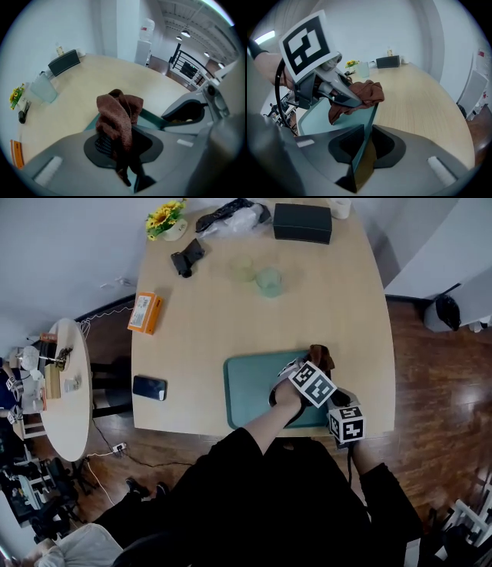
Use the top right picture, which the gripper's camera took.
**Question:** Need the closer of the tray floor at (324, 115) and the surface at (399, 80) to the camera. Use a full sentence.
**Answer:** Of the tray floor at (324, 115) and the surface at (399, 80), the one in front from the camera's view is the tray floor at (324, 115).

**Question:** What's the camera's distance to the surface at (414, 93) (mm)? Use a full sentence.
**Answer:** In camera coordinates, the surface at (414, 93) has a depth of 155 mm.

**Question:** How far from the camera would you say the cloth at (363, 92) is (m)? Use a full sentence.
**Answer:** The distance between the lens and the cloth at (363, 92) is 0.152 m.

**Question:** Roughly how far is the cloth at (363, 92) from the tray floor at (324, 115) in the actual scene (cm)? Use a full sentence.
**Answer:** The segment joining the cloth at (363, 92) and the tray floor at (324, 115) has a length of 16.9 cm.

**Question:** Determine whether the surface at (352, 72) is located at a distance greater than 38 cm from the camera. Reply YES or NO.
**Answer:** YES

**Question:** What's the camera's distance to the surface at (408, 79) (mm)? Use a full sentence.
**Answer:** The distance between the lens and the surface at (408, 79) is 237 mm.

